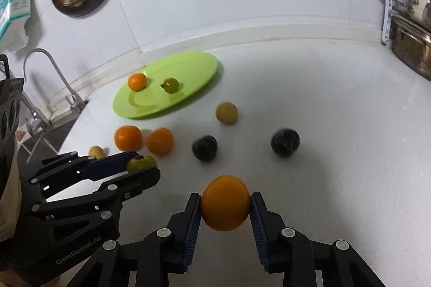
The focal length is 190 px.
the orange seen at (225, 203) width (cm) = 2.9
